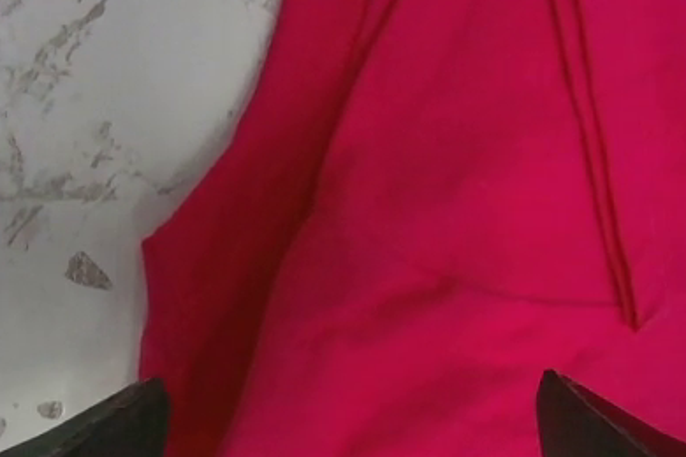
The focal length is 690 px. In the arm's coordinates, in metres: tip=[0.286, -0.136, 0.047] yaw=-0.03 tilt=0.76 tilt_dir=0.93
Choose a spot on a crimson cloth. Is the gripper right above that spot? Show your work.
Crimson cloth: pixel (583, 130)
Where the gripper would land: (289, 352)
Offset right in the picture: about 0.098 m
Offset up in the picture: about 0.053 m
Picture right, in the arm's axes = (cos(yaw), sin(yaw)) = (cos(-0.03), sin(-0.03)) = (1.000, -0.030)
Picture up, in the arm's axes = (-sin(yaw), cos(yaw)) = (0.030, 1.000)
Move = offset right * picture right + offset up * picture up = 0.098 * (1.000, -0.030) + 0.053 * (0.030, 1.000) = (0.100, 0.050) m
Target = tip + move = (0.286, -0.136) + (0.100, 0.050) = (0.386, -0.086) m
Distance to move = sqrt(0.100^2 + 0.050^2) = 0.112 m
Lined up (within 0.02 m)? 0.112 >= 0.02, so no
